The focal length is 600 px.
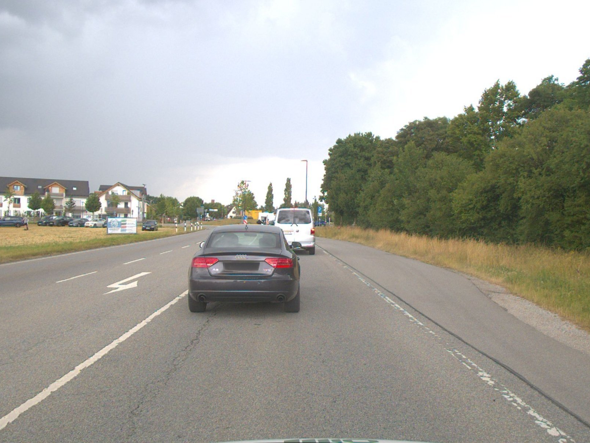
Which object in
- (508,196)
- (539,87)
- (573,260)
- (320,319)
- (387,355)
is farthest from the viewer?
(539,87)

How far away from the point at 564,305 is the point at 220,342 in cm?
748

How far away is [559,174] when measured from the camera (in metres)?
23.3

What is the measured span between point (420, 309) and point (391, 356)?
3696 millimetres

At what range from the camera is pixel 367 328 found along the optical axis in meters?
8.50

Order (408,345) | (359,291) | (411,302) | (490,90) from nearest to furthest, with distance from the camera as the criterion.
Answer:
(408,345) < (411,302) < (359,291) < (490,90)

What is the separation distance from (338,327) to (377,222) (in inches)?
1657

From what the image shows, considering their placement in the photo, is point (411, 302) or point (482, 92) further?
point (482, 92)

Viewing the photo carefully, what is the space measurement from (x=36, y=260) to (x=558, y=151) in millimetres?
21074

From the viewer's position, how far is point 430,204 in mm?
43255

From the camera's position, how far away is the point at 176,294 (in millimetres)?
12269

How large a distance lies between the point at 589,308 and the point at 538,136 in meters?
18.5

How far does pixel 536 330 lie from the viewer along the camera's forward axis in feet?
28.2

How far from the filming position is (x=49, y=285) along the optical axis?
13.9m

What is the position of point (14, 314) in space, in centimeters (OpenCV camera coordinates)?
(-451, 142, 960)

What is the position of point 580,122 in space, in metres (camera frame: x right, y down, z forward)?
(11.49, -3.77, 23.81)

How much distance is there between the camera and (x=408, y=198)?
152 ft

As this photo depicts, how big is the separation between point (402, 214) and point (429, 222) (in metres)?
4.13

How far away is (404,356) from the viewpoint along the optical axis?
6.69 meters

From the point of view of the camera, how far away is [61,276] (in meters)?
16.3

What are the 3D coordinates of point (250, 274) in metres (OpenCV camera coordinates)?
(-0.67, 0.75, 8.88)

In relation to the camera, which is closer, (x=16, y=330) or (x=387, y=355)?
(x=387, y=355)

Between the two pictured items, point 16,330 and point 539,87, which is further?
point 539,87
